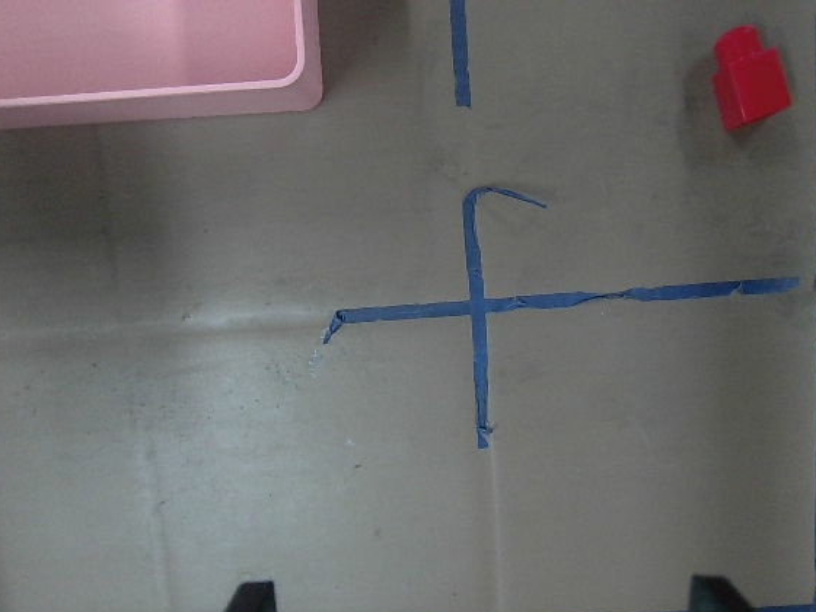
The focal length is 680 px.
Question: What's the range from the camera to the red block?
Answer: ~41.6 centimetres.

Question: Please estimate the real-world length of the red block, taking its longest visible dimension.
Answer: ~5.9 centimetres.

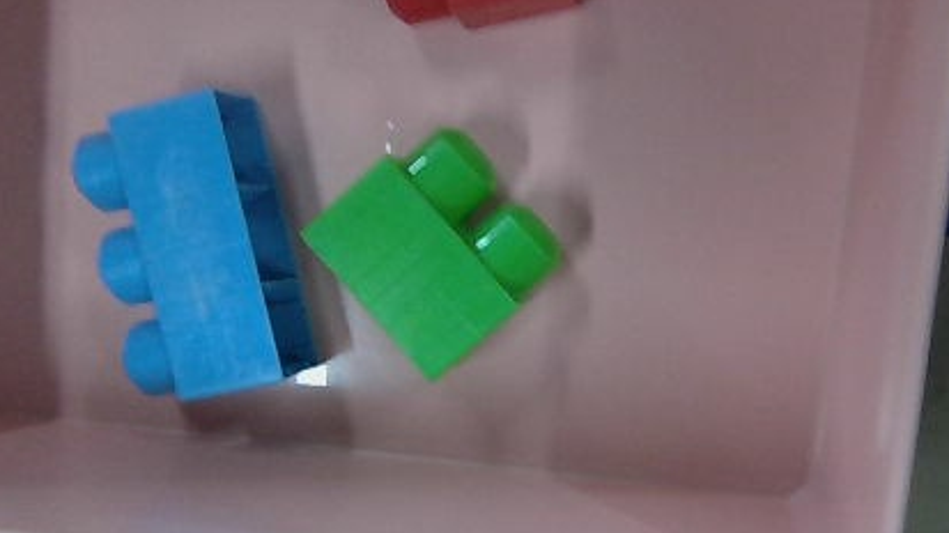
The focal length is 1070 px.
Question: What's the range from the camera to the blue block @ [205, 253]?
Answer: ~34.0 centimetres.

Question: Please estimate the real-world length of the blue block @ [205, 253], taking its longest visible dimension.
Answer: ~9.3 centimetres.

